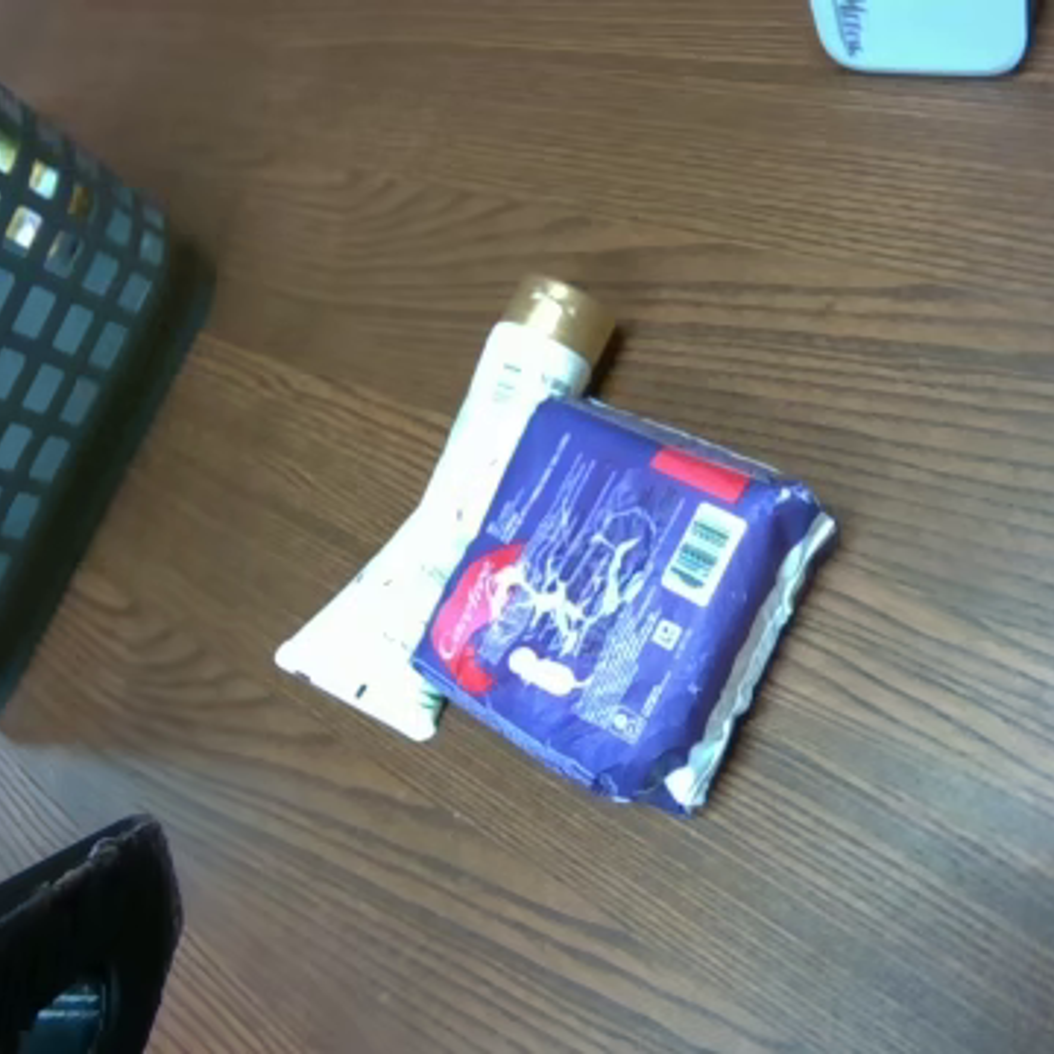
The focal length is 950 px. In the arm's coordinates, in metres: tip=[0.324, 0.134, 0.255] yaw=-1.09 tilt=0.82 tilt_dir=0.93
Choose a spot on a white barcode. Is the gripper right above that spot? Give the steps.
White barcode: pixel (701, 560)
Going straight down, the gripper lands at: (959, 827)
Offset right in the picture ≈ -0.072 m
Offset up in the picture ≈ 0.088 m
Picture right, in the arm's axes = (cos(yaw), sin(yaw)) = (cos(-1.09), sin(-1.09)) = (0.462, -0.887)
Picture up, in the arm's axes = (-sin(yaw), cos(yaw)) = (0.887, 0.462)
Move = offset right × picture right + offset up × picture up = -0.072 × (0.462, -0.887) + 0.088 × (0.887, 0.462) = (0.045, 0.105) m
Target = tip + move = (0.324, 0.134) + (0.045, 0.105) = (0.369, 0.239) m
Length of the move = √(0.045² + 0.105²) = 0.114 m
Lined up (within 0.02 m)? 0.114 ≥ 0.02, so no
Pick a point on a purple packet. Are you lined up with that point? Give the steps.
Purple packet: pixel (622, 589)
Going straight down, the gripper lands at: (959, 827)
Offset right in the picture ≈ -0.102 m
Offset up in the picture ≈ 0.080 m
Picture right, in the arm's axes = (cos(yaw), sin(yaw)) = (cos(-1.09), sin(-1.09)) = (0.462, -0.887)
Picture up, in the arm's axes = (-sin(yaw), cos(yaw)) = (0.887, 0.462)
Move = offset right × picture right + offset up × picture up = -0.102 × (0.462, -0.887) + 0.080 × (0.887, 0.462) = (0.024, 0.127) m
Target = tip + move = (0.324, 0.134) + (0.024, 0.127) = (0.348, 0.261) m
Length of the move = √(0.024² + 0.127²) = 0.129 m
Lined up (within 0.02 m)? 0.129 ≥ 0.02, so no
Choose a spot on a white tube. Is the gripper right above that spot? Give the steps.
White tube: pixel (349, 648)
Going straight down, the gripper lands at: (959, 827)
Offset right in the picture ≈ -0.244 m
Offset up in the picture ≈ 0.071 m
Picture right, in the arm's axes = (cos(yaw), sin(yaw)) = (cos(-1.09), sin(-1.09)) = (0.462, -0.887)
Picture up, in the arm's axes = (-sin(yaw), cos(yaw)) = (0.887, 0.462)
Move = offset right × picture right + offset up × picture up = -0.244 × (0.462, -0.887) + 0.071 × (0.887, 0.462) = (-0.050, 0.249) m
Target = tip + move = (0.324, 0.134) + (-0.050, 0.249) = (0.274, 0.383) m
Length of the move = √((-0.050)² + 0.249²) = 0.254 m
Lined up (within 0.02 m)? 0.254 ≥ 0.02, so no
